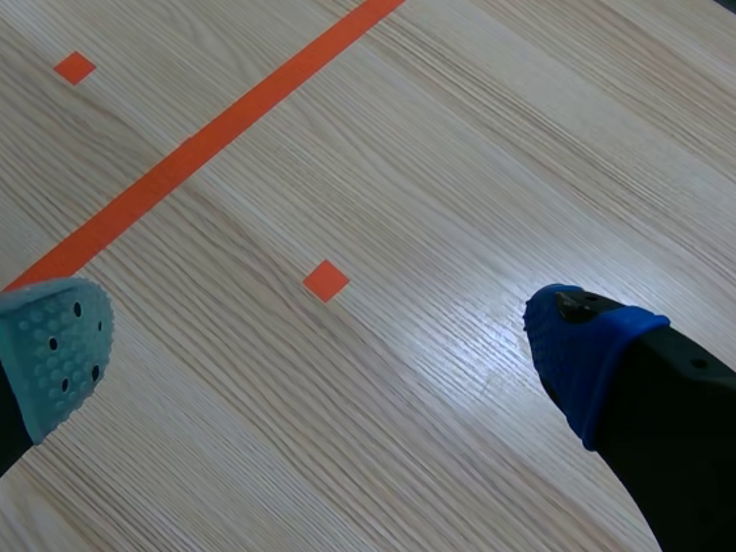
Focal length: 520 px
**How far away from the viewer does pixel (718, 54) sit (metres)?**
0.410

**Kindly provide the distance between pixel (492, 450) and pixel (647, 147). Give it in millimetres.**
246

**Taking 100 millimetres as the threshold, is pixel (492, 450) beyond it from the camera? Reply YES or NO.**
YES

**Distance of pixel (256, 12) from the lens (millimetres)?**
368

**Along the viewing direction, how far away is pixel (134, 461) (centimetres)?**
25.6

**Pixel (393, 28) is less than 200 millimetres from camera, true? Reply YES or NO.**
NO

